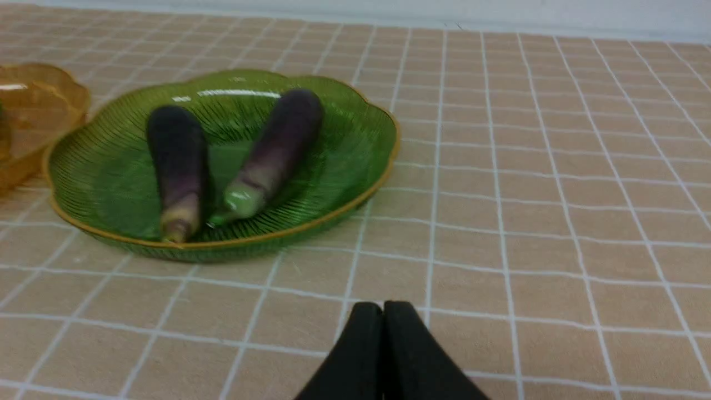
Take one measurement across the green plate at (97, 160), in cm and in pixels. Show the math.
Physical span ≈ 23.9 cm
Edges: (51, 202), (398, 129)
Span in pixels = sqrt((398 - 51)^2 + (202 - 129)^2) = 355 px
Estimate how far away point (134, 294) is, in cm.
29.6
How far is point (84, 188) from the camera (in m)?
0.360
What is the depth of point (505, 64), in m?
0.602
